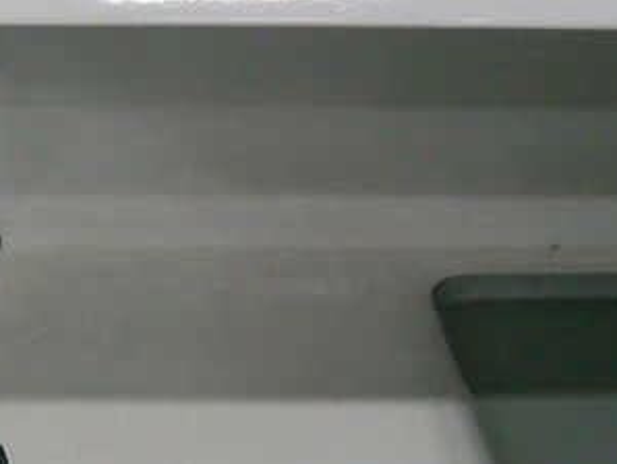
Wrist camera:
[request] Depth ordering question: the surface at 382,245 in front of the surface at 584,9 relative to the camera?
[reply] Nope
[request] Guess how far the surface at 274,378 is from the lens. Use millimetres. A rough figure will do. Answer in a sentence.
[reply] The image puts the surface at 274,378 at a depth of 532 millimetres.
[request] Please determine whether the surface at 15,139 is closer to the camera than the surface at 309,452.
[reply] Nope
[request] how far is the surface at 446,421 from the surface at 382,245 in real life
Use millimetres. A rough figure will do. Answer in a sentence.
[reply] The distance separating the surface at 382,245 and the surface at 446,421 is roughly 222 millimetres.
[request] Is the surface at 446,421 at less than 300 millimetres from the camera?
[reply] Nope
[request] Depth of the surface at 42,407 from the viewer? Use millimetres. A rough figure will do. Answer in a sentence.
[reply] The surface at 42,407 is at a depth of 500 millimetres.
